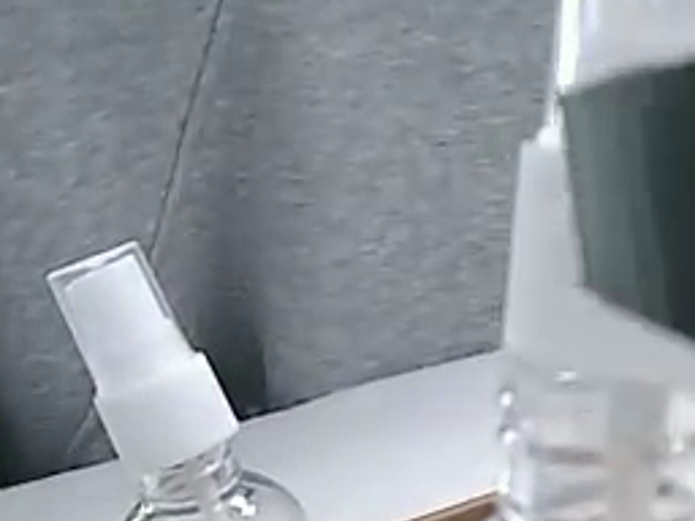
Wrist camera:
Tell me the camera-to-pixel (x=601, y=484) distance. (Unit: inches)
3.8 inches.
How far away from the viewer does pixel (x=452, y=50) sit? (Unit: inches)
20.6 inches.
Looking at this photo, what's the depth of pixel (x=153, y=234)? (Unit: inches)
21.7 inches.
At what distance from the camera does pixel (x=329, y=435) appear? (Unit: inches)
21.2 inches.
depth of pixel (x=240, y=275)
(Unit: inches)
22.3 inches.
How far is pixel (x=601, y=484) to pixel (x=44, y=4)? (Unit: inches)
17.4 inches.
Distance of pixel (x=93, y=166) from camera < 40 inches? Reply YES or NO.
YES.
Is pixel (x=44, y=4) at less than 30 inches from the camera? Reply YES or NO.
YES.
